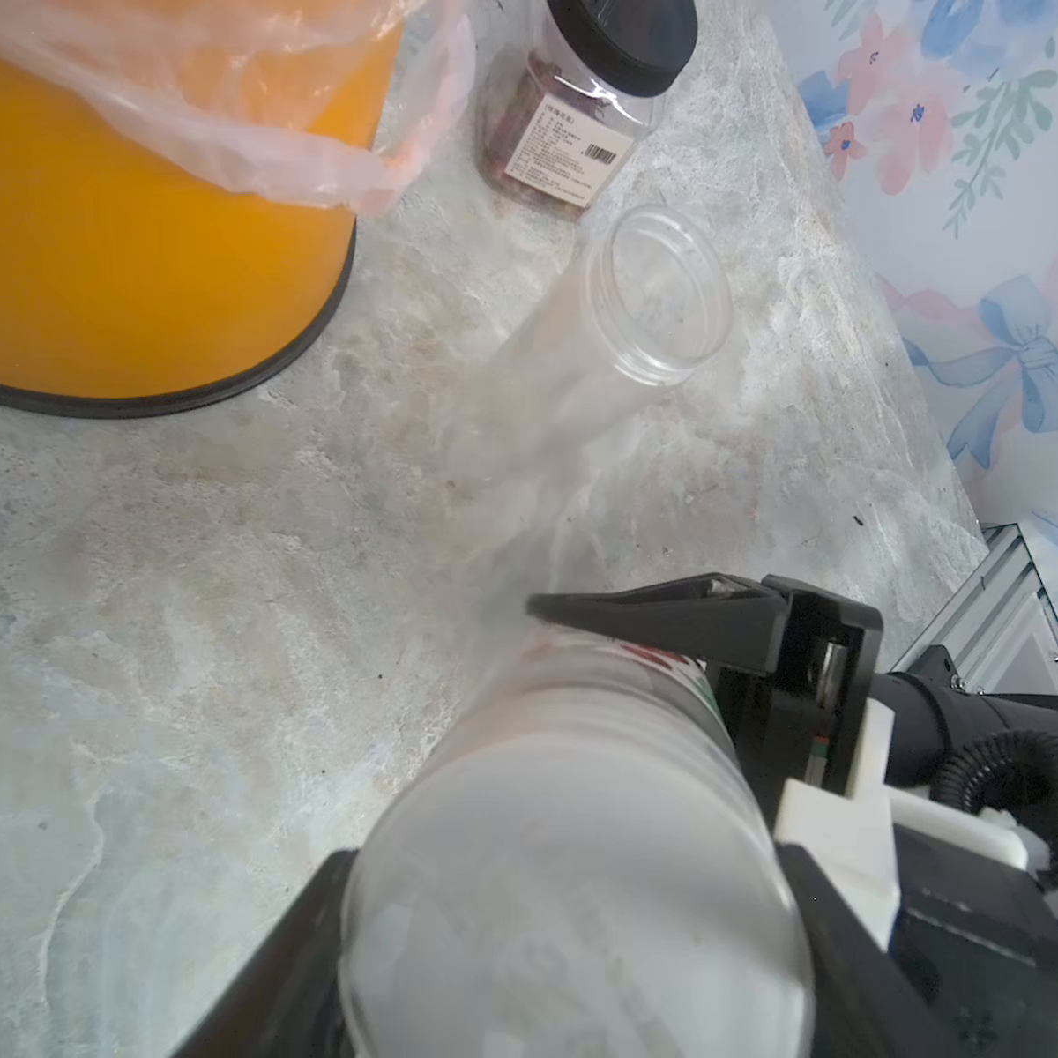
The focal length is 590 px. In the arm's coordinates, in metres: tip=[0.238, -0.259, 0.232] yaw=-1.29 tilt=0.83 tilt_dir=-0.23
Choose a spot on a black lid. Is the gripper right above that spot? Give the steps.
Black lid: pixel (632, 38)
Going straight down, the gripper lands at: (565, 873)
Error right in the picture ≈ 0.089 m
Error up in the picture ≈ 0.318 m
Picture right, in the arm's axes = (cos(yaw), sin(yaw)) = (cos(-1.29), sin(-1.29)) = (0.277, -0.961)
Picture up, in the arm's axes = (-sin(yaw), cos(yaw)) = (0.961, 0.277)
Move = error right × picture right + error up × picture up = 0.089 × (0.277, -0.961) + 0.318 × (0.961, 0.277) = (0.330, 0.003) m
Target = tip + move = (0.238, -0.259) + (0.330, 0.003) = (0.568, -0.256) m
Distance to move = √(0.330² + 0.003²) = 0.330 m
Lined up (within 0.02 m)? 0.330 ≥ 0.02, so no
